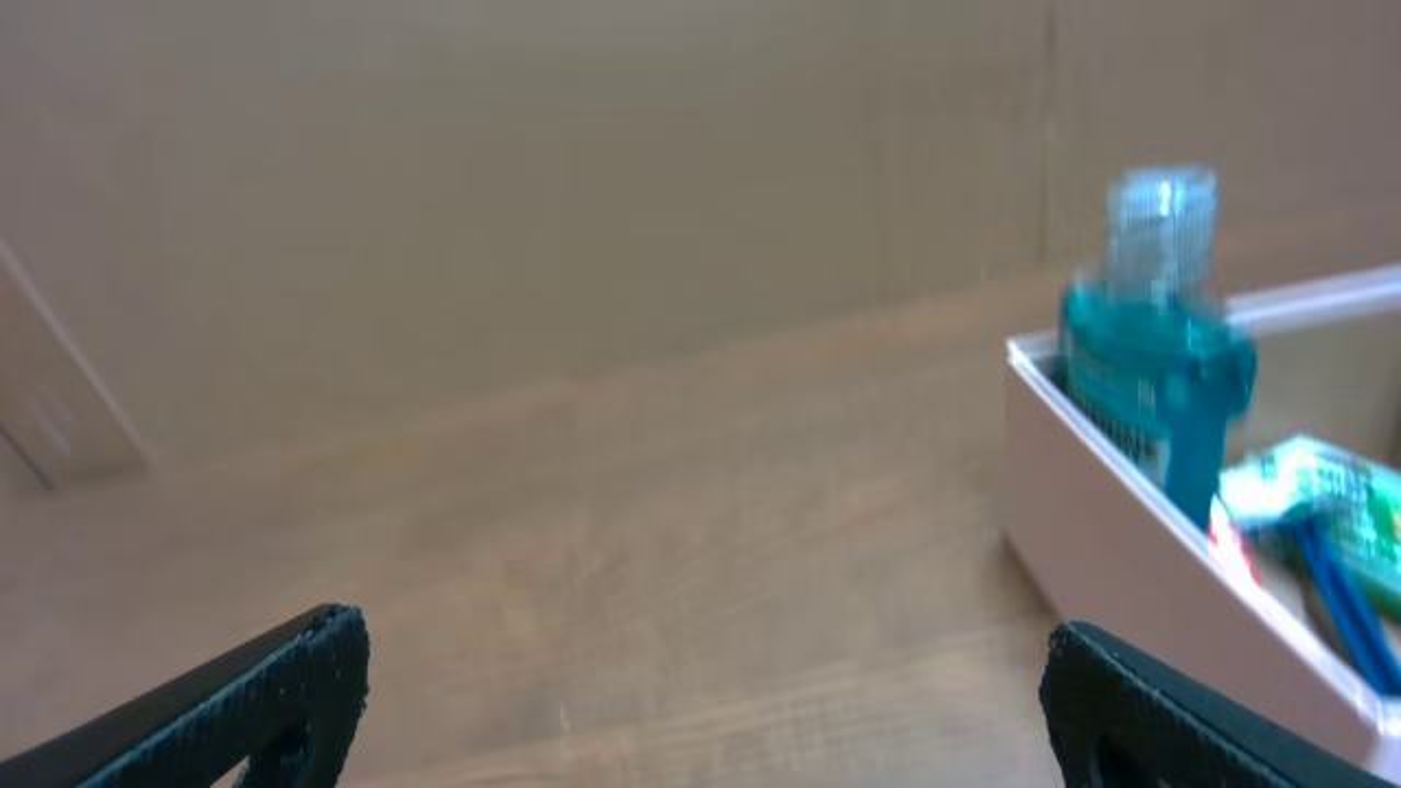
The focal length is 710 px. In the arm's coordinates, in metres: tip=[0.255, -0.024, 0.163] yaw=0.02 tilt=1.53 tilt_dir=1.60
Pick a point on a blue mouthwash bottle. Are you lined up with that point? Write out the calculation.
Blue mouthwash bottle: pixel (1161, 362)
Where the gripper would land, going straight down: below the image
Error right in the image ≈ 0.146 m
Error up in the image ≈ 0.145 m
Image right, in the arm's axes = (cos(yaw), sin(yaw)) = (cos(0.02), sin(0.02)) = (1.000, 0.020)
Image up, in the arm's axes = (-sin(yaw), cos(yaw)) = (-0.020, 1.000)
Move = error right * image right + error up * image up = 0.146 * (1.000, 0.020) + 0.145 * (-0.020, 1.000) = (0.143, 0.148) m
New position = tip + move = (0.255, -0.024) + (0.143, 0.148) = (0.398, 0.124) m
Distance to move = sqrt(0.143^2 + 0.148^2) = 0.206 m
Lined up (within 0.02 m)? 0.206 >= 0.02, so no
